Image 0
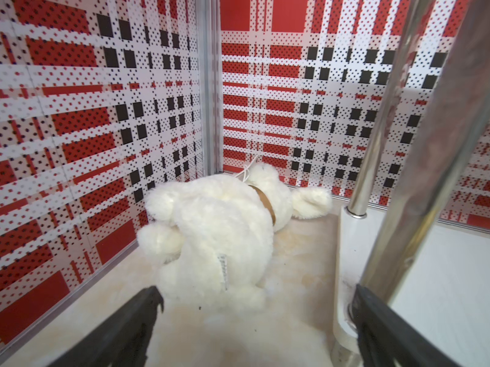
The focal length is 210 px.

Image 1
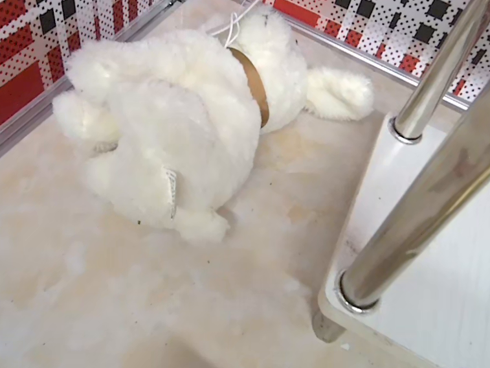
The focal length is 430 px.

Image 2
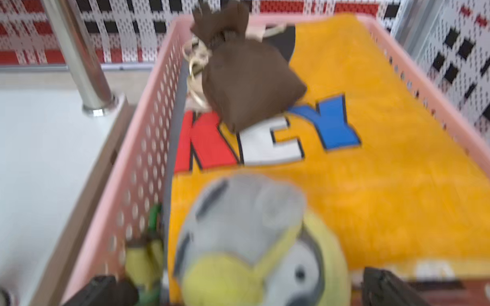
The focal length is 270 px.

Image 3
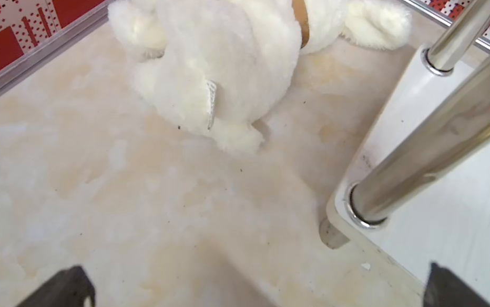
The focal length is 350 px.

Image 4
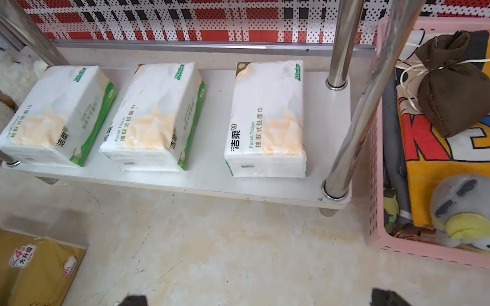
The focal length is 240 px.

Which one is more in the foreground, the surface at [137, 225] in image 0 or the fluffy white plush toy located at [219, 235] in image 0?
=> The fluffy white plush toy located at [219, 235] in image 0.
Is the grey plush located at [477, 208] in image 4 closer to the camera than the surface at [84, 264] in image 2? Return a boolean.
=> False
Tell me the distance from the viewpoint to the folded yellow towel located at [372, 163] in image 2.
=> About 18.6 cm.
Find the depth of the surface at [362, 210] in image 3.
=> About 23.9 cm.
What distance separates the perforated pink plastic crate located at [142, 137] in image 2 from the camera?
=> About 20.5 cm.
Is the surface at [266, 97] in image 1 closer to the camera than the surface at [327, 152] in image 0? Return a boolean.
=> True
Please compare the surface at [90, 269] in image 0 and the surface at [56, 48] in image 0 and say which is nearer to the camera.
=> The surface at [56, 48] in image 0.
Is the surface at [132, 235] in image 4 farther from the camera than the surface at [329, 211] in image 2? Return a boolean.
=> True
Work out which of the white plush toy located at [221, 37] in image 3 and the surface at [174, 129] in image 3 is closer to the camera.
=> The white plush toy located at [221, 37] in image 3.
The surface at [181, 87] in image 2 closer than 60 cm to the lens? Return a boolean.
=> True
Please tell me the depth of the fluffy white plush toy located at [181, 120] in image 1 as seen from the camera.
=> About 29.1 cm.
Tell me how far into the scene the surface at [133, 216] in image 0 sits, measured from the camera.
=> About 37.7 cm.
